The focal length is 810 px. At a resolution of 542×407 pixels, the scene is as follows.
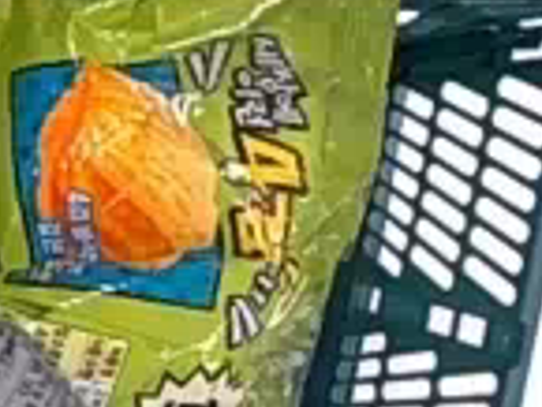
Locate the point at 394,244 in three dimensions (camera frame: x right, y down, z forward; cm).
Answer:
(4.8, 1.7, 31.8)

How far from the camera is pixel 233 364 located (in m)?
0.227

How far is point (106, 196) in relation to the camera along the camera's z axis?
0.694ft

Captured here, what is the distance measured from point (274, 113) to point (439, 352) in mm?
109

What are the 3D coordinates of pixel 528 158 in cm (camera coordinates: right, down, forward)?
(8.2, -1.4, 26.4)

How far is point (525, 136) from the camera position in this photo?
268 millimetres

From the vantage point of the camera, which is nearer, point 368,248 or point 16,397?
point 16,397

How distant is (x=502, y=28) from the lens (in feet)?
0.917

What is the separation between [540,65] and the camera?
26.4 cm

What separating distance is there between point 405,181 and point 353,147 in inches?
2.89

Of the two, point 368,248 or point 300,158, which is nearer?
point 300,158

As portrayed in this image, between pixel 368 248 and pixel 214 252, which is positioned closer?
pixel 214 252

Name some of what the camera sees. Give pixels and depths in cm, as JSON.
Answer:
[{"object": "green snack bag", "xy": [293, 281], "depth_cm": 23.9}]

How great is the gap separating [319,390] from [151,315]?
0.141m

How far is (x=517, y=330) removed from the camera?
10.09 inches

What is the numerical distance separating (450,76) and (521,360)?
0.108 meters

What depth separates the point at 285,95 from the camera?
0.783 feet

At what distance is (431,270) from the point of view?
298 millimetres
